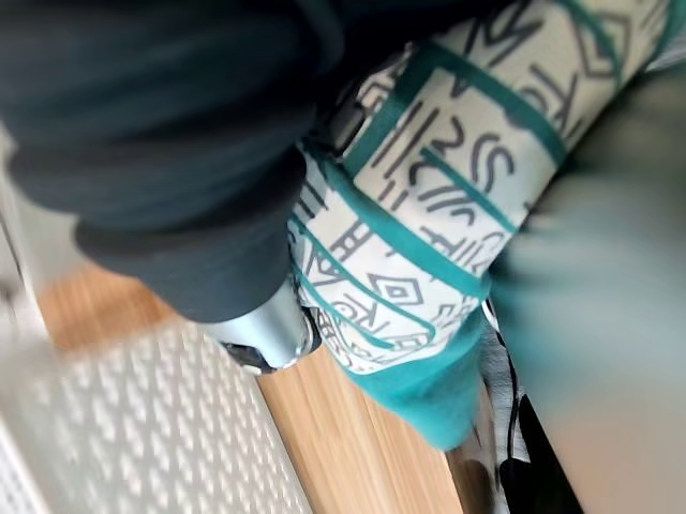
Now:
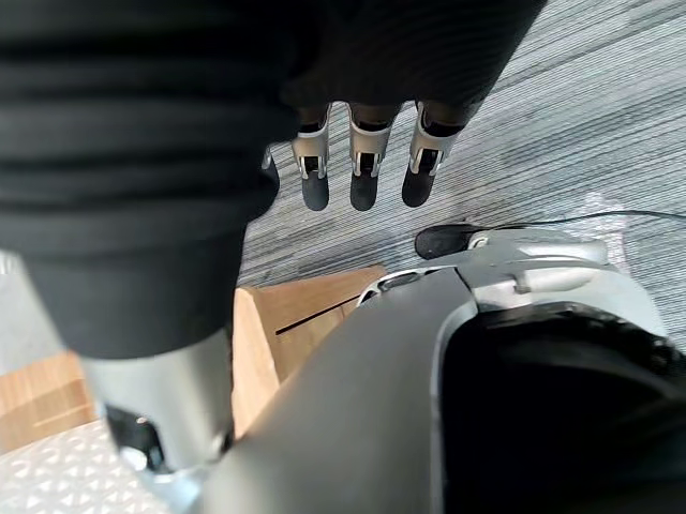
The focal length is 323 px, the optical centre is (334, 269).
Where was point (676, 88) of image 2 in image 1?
out of view
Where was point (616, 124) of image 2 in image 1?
out of view
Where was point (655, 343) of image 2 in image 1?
out of view
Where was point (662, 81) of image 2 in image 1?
out of view
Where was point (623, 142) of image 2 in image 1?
out of view
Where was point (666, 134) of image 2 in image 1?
out of view
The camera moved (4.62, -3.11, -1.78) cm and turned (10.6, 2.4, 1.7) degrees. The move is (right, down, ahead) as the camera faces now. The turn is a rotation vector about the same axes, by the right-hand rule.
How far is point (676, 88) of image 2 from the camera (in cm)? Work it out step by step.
Same point in image 1: out of view, so can't triangulate
Depth by eye ~ 51.5 cm
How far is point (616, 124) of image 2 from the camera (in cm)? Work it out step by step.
Same point in image 1: out of view, so can't triangulate
Depth by eye ~ 54.8 cm
